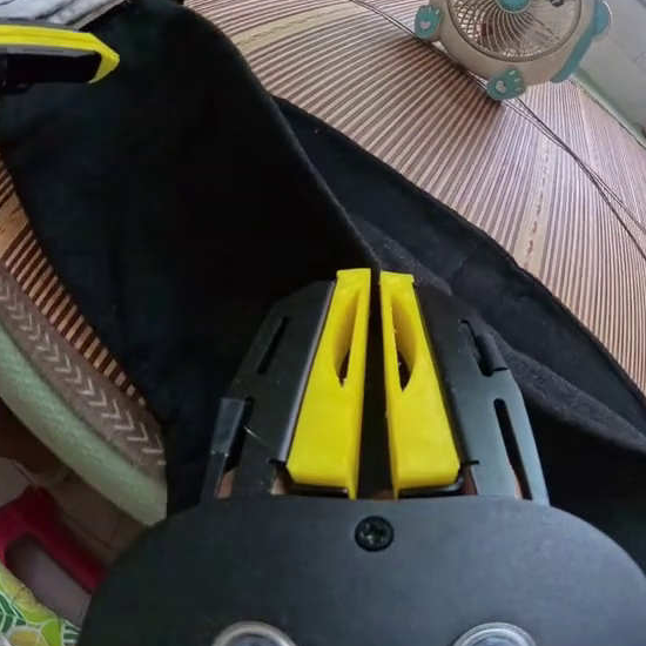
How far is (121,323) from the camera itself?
209 mm

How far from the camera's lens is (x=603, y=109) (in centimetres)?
69.5

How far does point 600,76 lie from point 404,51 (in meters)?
1.237

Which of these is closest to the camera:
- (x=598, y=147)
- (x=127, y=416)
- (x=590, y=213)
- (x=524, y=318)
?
(x=127, y=416)

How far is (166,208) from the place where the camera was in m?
0.227

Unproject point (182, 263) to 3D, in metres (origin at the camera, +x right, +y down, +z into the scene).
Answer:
(-0.100, -0.039, 0.222)

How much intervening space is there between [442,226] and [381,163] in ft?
0.286

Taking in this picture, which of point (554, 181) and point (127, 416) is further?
point (554, 181)

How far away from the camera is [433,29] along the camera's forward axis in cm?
39.1

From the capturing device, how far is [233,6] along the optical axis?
13.38 inches

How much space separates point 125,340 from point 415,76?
0.483 metres

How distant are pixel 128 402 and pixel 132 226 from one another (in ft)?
0.410

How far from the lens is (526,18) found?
0.301m

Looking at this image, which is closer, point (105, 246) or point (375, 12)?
point (105, 246)

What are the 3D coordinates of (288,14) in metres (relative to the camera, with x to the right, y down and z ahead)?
(-0.076, -0.449, 0.358)

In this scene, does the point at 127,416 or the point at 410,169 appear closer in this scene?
the point at 127,416

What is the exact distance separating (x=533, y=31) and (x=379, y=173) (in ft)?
1.332

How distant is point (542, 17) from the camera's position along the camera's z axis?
28.8 centimetres

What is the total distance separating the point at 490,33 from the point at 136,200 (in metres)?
0.565

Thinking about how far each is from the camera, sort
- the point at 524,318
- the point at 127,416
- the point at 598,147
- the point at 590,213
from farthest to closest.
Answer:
the point at 598,147
the point at 590,213
the point at 524,318
the point at 127,416

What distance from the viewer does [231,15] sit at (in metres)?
0.329

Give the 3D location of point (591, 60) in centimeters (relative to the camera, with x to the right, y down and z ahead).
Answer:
(106.7, -107.8, 76.6)

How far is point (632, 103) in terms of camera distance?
0.777 metres
